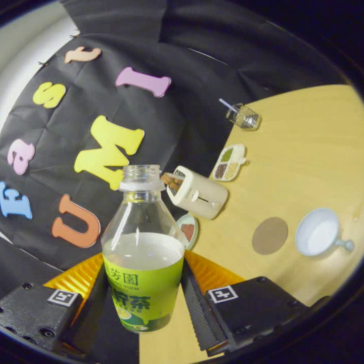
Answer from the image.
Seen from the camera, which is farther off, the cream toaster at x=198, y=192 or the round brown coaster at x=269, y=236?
the cream toaster
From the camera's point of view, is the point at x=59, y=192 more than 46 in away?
no
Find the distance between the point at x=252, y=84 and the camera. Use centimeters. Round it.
approx. 76 cm
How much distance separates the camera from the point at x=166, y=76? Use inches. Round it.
approx. 26 in
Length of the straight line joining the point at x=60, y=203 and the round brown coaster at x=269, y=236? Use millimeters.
approx. 897 mm
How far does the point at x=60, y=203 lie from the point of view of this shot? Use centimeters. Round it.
approx. 66 cm
